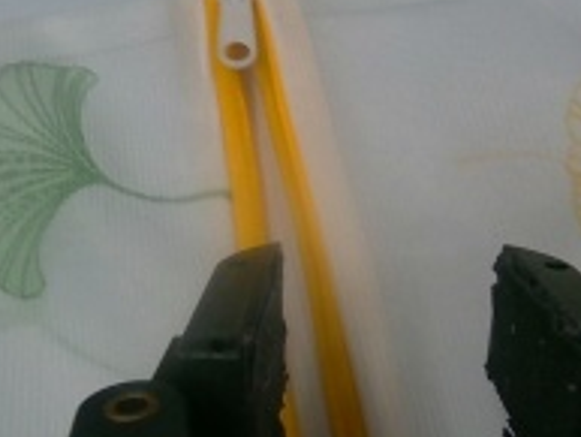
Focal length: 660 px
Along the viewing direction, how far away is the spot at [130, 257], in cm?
14.3 cm

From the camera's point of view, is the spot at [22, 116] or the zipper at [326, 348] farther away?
The spot at [22, 116]

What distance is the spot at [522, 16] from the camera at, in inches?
6.6 in

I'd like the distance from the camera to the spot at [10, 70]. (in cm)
16.4 cm

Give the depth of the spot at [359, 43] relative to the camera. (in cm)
16.6 cm

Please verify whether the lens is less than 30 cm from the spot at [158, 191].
Yes

